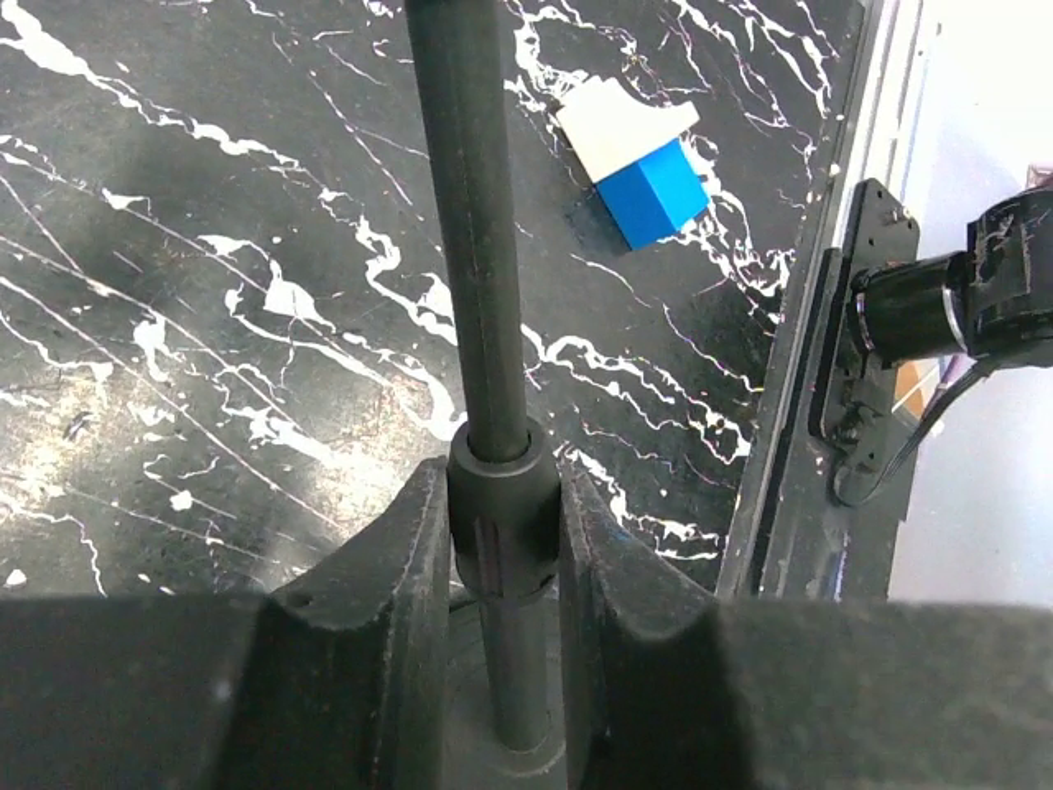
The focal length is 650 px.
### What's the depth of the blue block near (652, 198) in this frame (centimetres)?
The depth is 30 cm.

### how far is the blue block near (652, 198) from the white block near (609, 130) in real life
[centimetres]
They're about 4 cm apart.

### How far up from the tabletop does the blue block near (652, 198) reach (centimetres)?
It stands 3 cm high.

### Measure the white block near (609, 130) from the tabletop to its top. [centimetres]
It's 4 cm tall.

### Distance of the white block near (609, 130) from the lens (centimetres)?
The white block near (609, 130) sits about 30 cm away.

